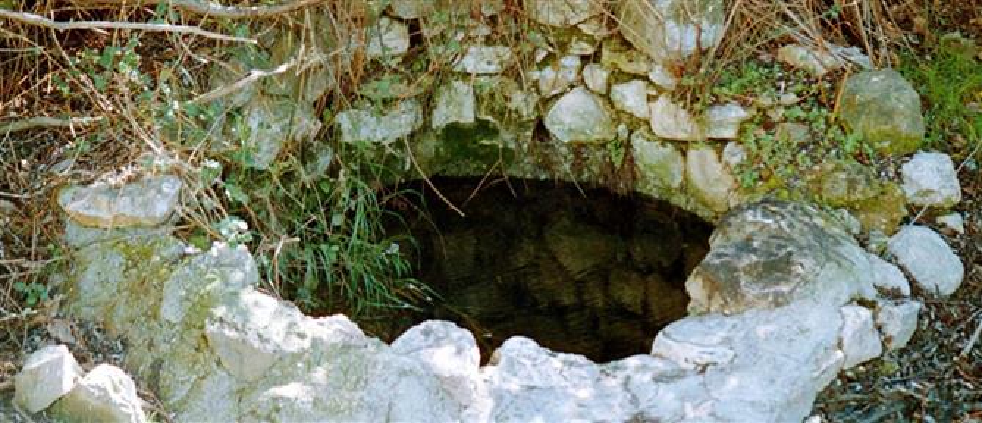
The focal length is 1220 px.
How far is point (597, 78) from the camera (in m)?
4.148
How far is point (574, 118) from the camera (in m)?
4.215
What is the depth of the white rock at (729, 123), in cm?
384.0
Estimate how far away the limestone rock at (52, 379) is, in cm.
270.9
